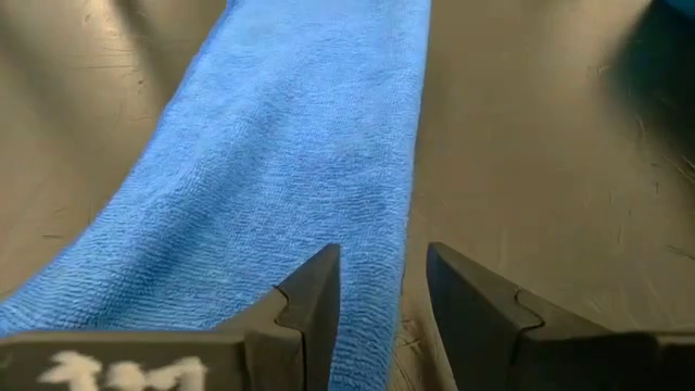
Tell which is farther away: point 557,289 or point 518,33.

point 518,33

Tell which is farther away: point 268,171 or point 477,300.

point 268,171

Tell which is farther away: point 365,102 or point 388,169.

point 365,102

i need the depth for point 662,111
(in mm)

approximately 178 mm

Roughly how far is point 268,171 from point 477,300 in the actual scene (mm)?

approximately 118 mm

